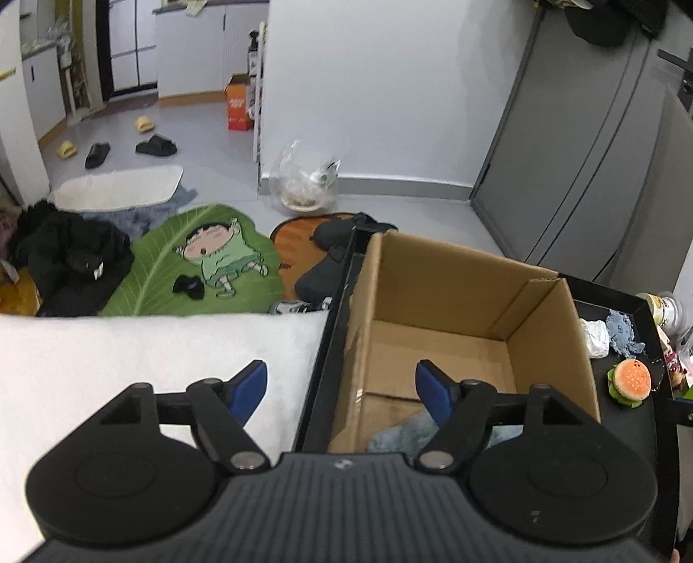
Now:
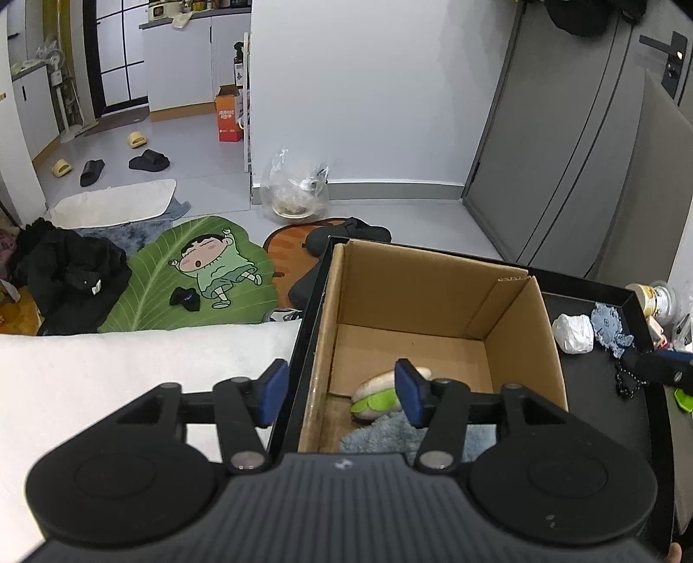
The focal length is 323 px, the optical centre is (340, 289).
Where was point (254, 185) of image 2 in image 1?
[263, 175]
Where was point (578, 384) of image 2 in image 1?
hidden
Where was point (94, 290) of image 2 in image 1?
[96, 274]
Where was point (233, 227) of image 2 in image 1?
[240, 216]
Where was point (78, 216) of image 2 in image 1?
[82, 199]
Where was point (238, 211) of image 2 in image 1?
[245, 201]
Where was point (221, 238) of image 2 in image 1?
[227, 227]
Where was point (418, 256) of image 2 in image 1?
[453, 251]
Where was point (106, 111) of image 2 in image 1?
[114, 95]
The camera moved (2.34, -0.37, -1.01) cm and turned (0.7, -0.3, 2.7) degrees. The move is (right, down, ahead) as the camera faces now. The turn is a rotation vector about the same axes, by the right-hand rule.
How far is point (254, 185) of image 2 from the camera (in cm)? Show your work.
In image 1: (263, 175)
Lens distortion: too large to triangulate
Depth by eye ≈ 110.0 cm
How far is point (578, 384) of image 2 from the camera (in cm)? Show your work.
In image 1: hidden, so can't triangulate
Depth by eye ≈ 25.0 cm
